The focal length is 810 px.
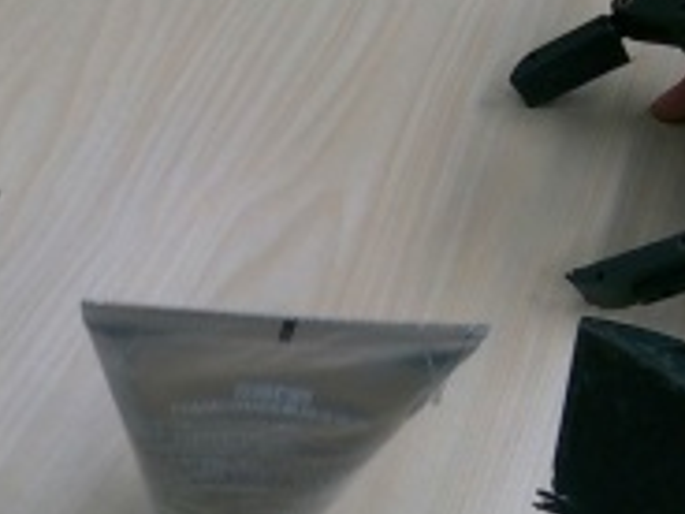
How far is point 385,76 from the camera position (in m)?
0.363

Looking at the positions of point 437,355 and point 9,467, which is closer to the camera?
point 437,355

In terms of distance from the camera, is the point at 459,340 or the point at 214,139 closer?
the point at 459,340

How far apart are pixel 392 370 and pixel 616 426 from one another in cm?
4.3

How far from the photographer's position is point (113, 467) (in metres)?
0.246

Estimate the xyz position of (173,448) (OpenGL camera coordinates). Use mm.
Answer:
(-31, -36, -146)

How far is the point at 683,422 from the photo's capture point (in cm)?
8.7

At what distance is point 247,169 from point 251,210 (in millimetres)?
20

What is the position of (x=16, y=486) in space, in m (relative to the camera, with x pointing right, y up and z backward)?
(-0.102, -0.072, -0.237)

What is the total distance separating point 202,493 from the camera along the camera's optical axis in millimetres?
160

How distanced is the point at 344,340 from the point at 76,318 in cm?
17.2

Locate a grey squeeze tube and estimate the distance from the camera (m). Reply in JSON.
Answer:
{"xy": [262, 419], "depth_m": 0.138}

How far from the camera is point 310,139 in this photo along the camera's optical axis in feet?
1.102

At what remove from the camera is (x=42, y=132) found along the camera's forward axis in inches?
12.32

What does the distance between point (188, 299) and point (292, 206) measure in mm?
58

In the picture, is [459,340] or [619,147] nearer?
[459,340]

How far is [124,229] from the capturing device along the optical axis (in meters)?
0.296

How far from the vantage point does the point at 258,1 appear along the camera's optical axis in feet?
1.229
